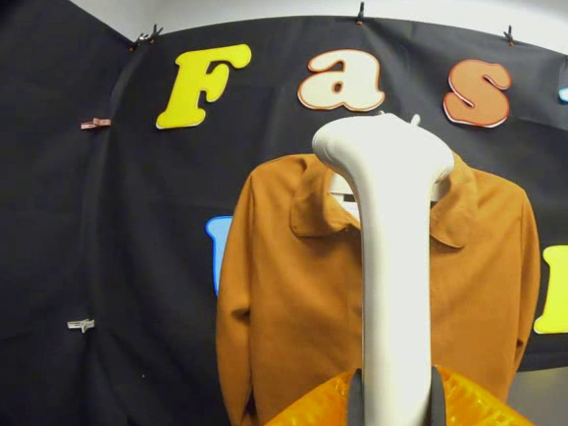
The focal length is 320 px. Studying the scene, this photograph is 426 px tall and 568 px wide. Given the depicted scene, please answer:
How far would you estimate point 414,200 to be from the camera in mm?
128

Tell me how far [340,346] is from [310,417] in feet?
1.030

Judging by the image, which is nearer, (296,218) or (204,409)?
(296,218)

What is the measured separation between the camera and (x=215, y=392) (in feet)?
2.752

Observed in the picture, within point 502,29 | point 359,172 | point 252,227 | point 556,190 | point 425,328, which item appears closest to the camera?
point 425,328

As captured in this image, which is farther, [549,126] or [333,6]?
[333,6]

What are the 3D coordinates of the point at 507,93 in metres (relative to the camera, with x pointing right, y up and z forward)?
(0.617, 0.431, 0.719)

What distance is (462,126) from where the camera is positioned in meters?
0.758

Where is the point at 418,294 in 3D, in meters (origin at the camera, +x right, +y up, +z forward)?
(0.051, -0.037, 0.113)

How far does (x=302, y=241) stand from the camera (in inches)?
16.04

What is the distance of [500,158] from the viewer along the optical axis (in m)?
0.729

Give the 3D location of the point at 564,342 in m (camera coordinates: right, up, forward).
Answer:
(0.828, -0.472, 0.629)

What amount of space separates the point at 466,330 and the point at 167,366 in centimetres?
91.6

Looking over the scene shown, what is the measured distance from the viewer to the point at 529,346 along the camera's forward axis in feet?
2.172

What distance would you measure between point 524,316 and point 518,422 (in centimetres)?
35.5

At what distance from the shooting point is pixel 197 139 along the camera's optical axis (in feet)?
2.964

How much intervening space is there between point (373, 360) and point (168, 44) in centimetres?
129.9

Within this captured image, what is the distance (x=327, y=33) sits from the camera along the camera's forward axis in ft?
2.870

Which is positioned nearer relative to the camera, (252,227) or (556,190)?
(252,227)

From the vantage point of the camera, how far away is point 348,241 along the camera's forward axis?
391 millimetres

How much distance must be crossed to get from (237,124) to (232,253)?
1.875 feet

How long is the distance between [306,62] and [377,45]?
0.221 meters

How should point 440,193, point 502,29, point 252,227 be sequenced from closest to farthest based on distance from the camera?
point 440,193
point 252,227
point 502,29
